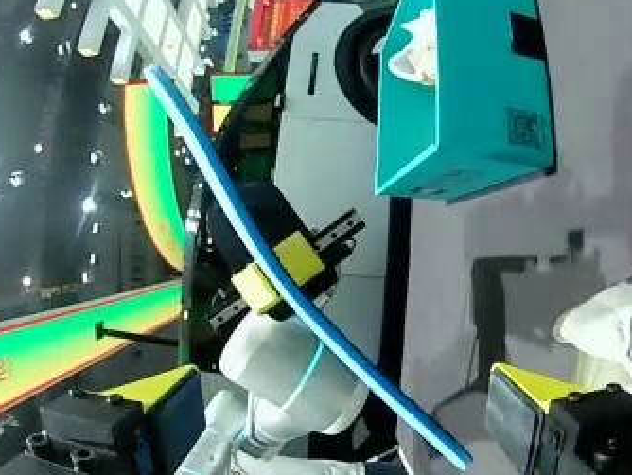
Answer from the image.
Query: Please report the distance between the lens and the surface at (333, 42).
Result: Around 2.709 meters.
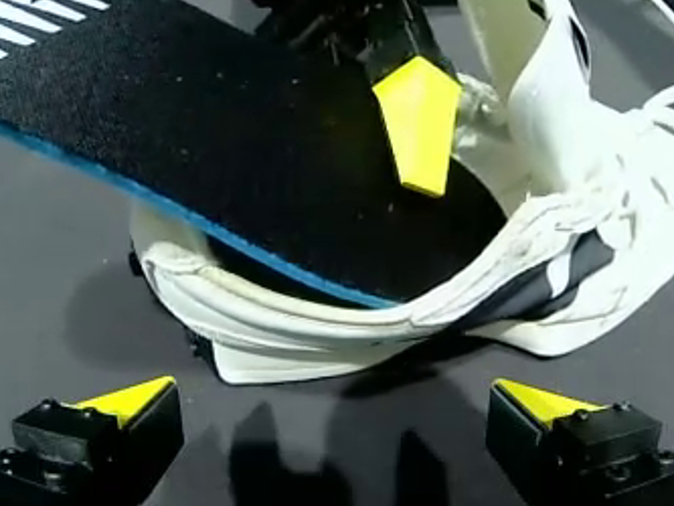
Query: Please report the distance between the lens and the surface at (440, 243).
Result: Around 0.132 meters.
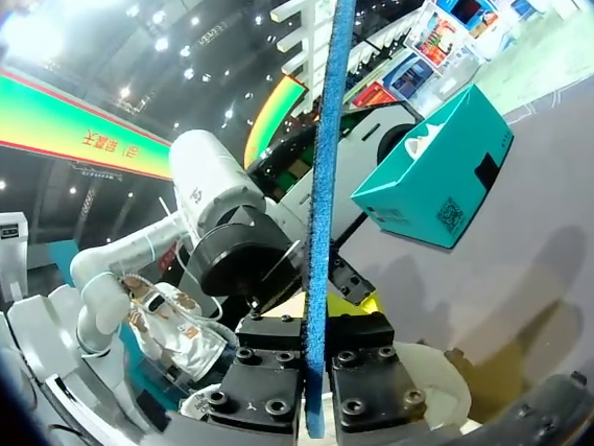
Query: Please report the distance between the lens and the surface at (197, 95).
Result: Around 5.110 meters.
